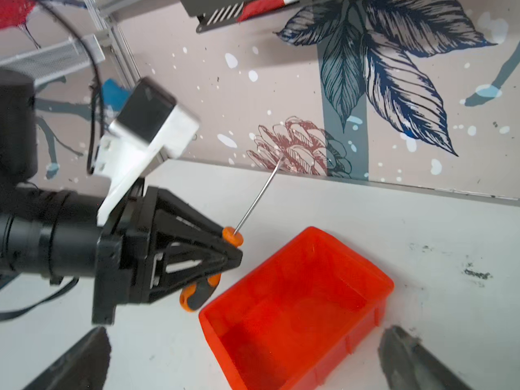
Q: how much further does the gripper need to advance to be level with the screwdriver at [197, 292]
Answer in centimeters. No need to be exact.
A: 11
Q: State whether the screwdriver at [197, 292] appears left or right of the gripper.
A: left
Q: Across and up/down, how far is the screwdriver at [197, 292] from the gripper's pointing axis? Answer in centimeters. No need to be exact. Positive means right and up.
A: (-4, -10)
